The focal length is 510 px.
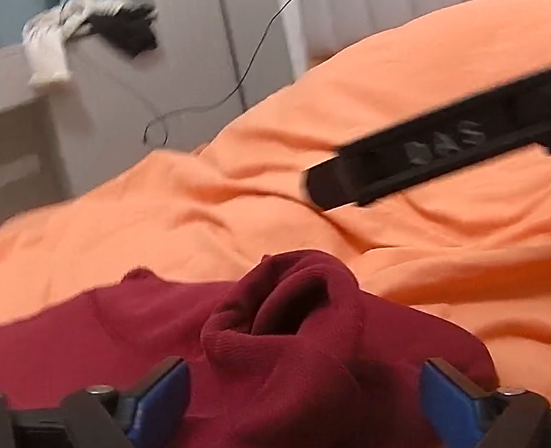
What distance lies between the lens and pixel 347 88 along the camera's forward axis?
599 mm

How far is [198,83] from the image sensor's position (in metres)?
1.91

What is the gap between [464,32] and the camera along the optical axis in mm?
571

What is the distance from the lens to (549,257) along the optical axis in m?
0.28

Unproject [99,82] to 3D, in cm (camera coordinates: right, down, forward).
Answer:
(-63.1, -50.7, 170.0)

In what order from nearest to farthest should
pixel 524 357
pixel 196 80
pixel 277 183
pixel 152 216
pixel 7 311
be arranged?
pixel 524 357, pixel 7 311, pixel 277 183, pixel 152 216, pixel 196 80

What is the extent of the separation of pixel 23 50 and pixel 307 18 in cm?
97.6

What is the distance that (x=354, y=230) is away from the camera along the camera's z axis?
0.42 m

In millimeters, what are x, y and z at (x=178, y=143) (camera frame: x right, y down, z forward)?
(-369, -306, 1902)

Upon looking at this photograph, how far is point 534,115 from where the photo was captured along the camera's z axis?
0.14 meters

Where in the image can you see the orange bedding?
(470, 252)

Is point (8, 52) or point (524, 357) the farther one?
point (8, 52)

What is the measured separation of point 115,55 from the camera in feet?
5.63

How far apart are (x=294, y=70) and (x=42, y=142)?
116.0 cm

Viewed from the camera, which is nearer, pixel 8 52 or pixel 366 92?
pixel 366 92

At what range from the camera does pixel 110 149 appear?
1.77 m

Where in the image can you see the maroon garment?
[279, 360]

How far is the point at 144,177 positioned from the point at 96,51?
49.45 inches

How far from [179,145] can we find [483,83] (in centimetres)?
151.4
